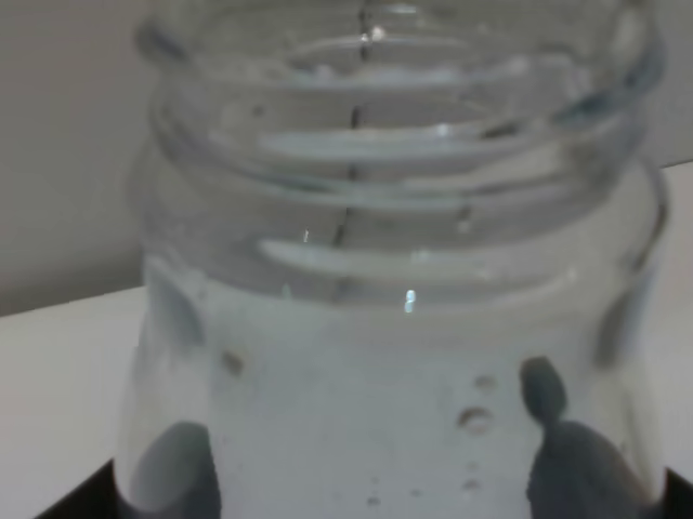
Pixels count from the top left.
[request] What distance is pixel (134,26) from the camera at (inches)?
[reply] Approximately 10.5 in.
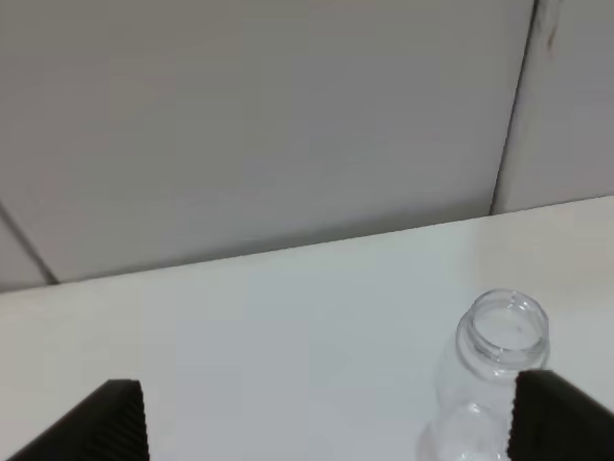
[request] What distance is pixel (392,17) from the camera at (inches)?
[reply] Approximately 17.0 in.
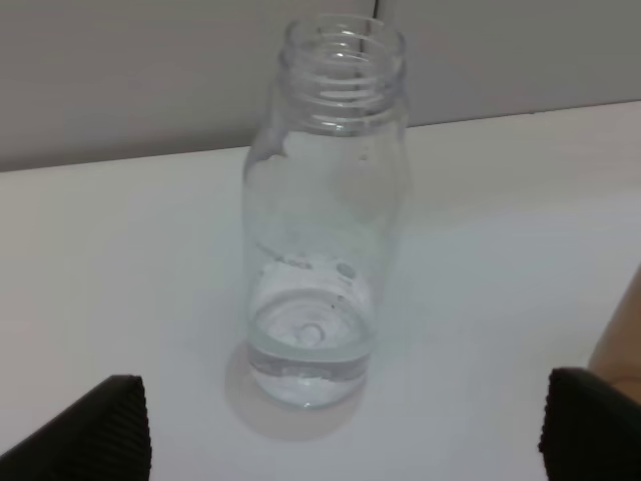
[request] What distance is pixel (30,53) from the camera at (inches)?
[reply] Approximately 15.2 in.
